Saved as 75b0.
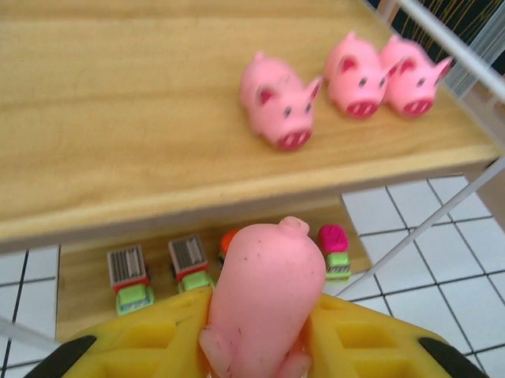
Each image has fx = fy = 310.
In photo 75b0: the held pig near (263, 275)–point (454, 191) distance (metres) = 0.680
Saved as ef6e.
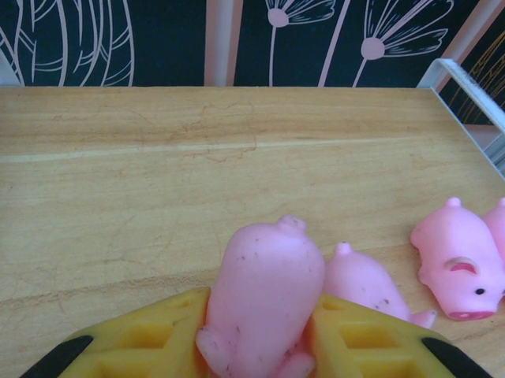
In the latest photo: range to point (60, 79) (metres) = 0.422
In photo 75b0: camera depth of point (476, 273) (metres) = 0.517
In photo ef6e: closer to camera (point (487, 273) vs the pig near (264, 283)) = pig near (264, 283)
